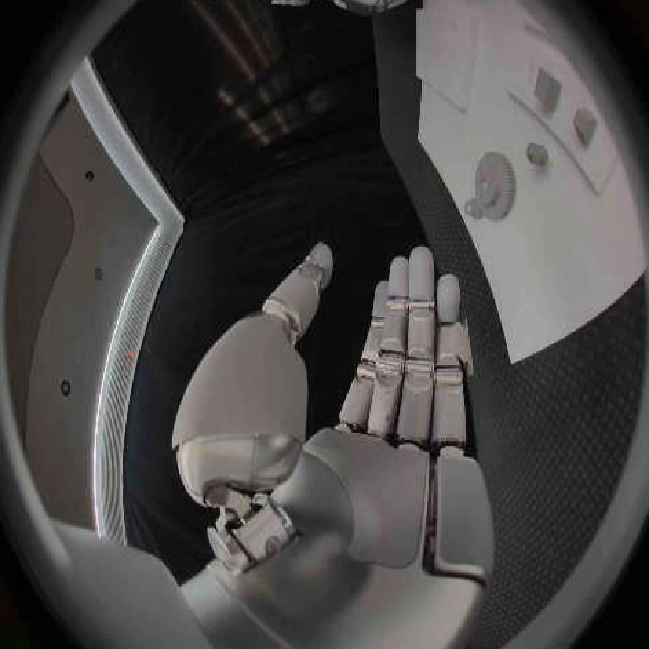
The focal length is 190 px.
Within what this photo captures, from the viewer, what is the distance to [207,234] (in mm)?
1179

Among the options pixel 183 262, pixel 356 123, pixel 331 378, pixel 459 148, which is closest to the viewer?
pixel 459 148

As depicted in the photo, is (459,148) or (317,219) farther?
(317,219)

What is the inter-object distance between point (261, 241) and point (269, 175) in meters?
0.541

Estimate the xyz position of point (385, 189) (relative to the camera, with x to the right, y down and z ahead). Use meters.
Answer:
(0.334, -0.602, 0.908)

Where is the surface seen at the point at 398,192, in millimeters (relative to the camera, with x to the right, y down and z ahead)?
(405, -582, 884)

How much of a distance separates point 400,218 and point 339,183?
16.11 inches

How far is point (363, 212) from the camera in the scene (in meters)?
0.895

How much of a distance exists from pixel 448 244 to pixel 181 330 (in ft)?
4.390

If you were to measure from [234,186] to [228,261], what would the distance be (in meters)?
0.601

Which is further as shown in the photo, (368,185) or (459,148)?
(368,185)

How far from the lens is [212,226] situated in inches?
46.95

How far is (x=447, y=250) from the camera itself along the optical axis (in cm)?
30.2

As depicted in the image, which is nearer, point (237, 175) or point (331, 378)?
point (331, 378)

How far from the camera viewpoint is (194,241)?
120.6 centimetres

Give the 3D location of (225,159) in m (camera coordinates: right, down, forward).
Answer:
(-0.724, -0.953, 1.048)

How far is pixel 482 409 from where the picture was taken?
22.4 centimetres

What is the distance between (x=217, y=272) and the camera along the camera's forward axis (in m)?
1.028

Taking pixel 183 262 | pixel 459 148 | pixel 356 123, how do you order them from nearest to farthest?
1. pixel 459 148
2. pixel 356 123
3. pixel 183 262

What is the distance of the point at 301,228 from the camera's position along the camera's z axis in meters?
0.958

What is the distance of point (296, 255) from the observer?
90.8cm

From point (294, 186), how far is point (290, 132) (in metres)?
0.305

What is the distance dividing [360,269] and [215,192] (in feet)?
4.318
